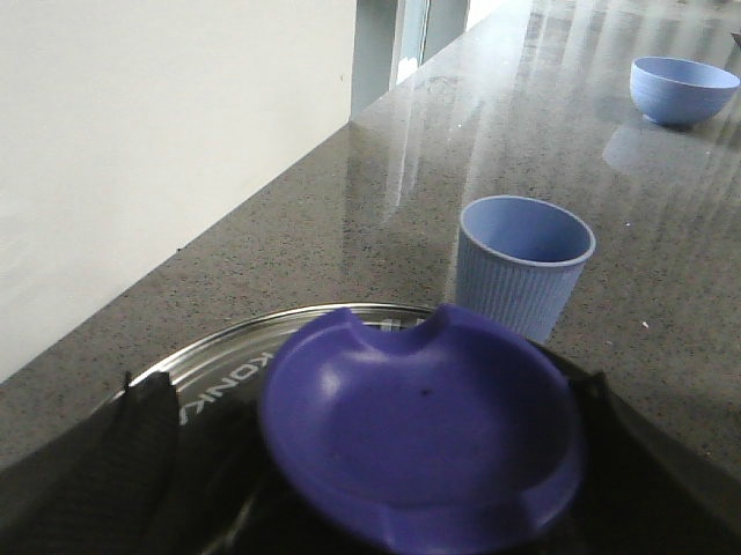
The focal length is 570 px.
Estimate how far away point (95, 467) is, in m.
0.082
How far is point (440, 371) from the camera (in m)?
0.131
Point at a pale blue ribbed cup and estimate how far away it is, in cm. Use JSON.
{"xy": [526, 249], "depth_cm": 40.1}
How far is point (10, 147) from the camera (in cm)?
30.9
